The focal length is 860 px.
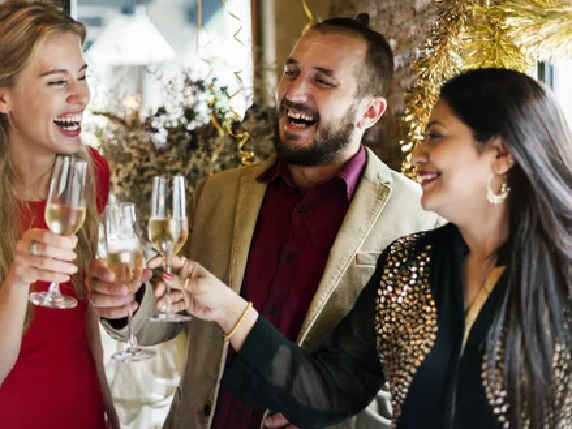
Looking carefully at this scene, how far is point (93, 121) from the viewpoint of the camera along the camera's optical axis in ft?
13.1

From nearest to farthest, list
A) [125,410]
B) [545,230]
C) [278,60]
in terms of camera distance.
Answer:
[545,230] → [125,410] → [278,60]

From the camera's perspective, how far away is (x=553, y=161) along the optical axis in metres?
1.56

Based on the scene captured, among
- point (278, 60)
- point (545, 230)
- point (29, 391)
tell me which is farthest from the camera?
point (278, 60)

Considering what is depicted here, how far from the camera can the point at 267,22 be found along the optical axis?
4849 mm

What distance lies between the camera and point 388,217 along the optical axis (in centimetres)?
208

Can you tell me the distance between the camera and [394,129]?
356cm

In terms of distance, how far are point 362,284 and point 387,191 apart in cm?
26

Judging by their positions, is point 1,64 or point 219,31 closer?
point 1,64

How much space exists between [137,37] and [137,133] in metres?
1.31

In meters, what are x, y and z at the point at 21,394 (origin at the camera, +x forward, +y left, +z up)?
(1.95, 0.61, -0.41)

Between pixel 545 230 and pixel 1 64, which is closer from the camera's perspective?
pixel 545 230

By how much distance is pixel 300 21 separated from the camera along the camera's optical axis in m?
4.76

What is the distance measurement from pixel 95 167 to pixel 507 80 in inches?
46.0

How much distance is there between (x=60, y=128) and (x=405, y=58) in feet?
5.97

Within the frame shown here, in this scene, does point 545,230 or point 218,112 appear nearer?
point 545,230

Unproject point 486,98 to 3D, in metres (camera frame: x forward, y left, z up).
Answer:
(1.58, -0.36, 0.21)

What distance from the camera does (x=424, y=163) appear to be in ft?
5.32

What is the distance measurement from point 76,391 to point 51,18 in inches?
35.2

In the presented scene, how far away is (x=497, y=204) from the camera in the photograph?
1603 mm

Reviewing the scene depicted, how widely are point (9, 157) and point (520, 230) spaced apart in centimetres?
122

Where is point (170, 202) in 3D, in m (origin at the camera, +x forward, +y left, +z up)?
(1.75, 0.24, 0.02)

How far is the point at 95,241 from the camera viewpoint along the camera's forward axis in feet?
7.05
